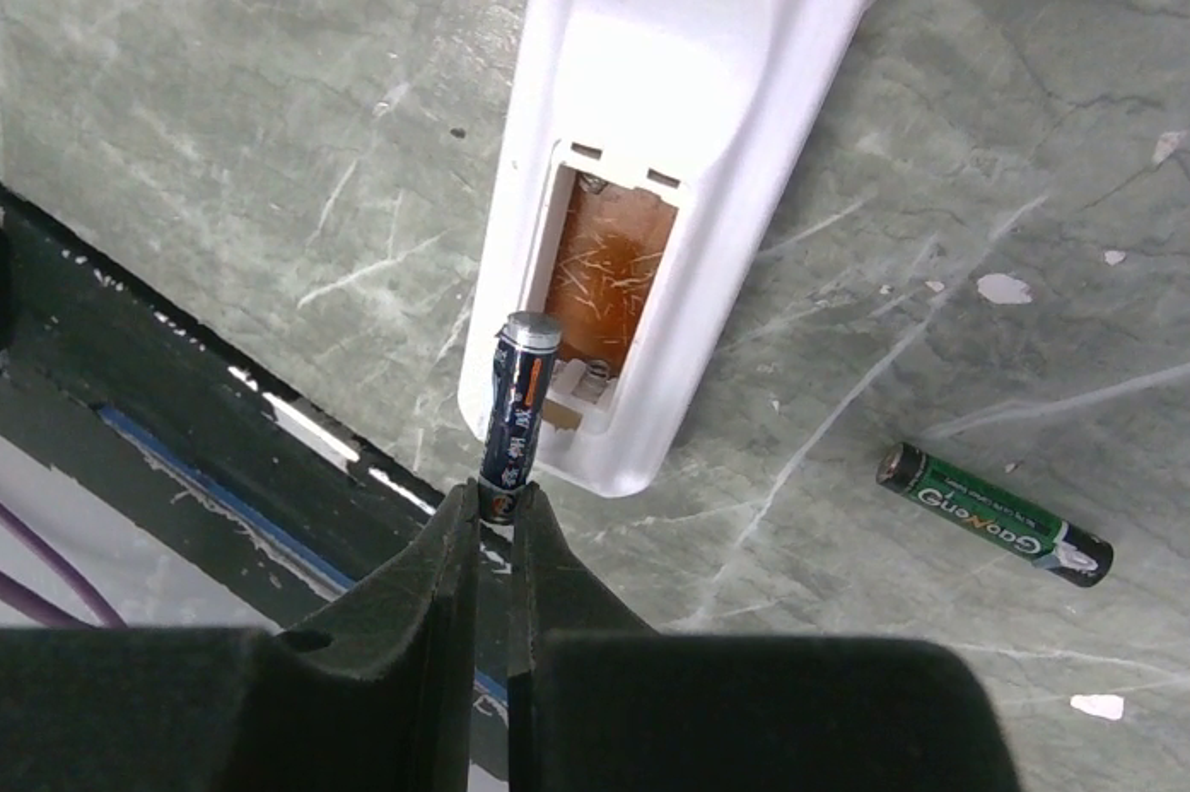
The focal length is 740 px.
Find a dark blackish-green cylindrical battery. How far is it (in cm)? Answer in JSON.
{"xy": [1006, 519], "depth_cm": 14.0}
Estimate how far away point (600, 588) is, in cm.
9.0
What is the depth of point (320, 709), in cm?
3.8
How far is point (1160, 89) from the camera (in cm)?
10.4
